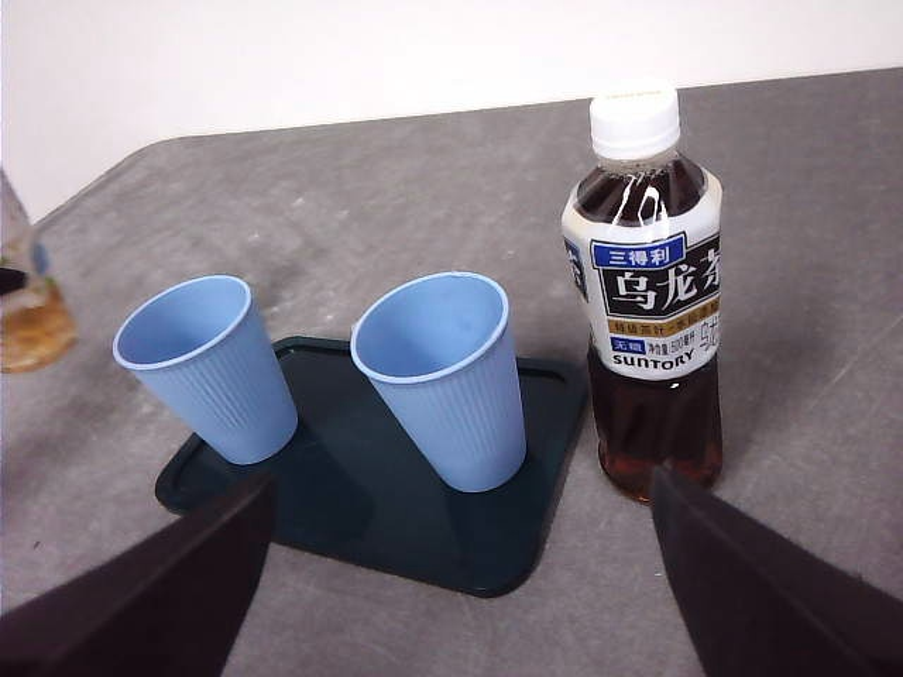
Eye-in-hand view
Q: Give me the position of the cup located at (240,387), taking the gripper's closed fingertip point as the reference, in cm along the camera axes (x right, y down, z forward).
A: (-13.4, 0.1, 25.8)
Q: In cm, how far is the bottle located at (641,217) from the fingertips along x, y and z, given camera axes x right, y down, z forward? Positive values mean it lies in that axis's positive direction from the fingertips.
A: (6.2, -7.2, 10.3)
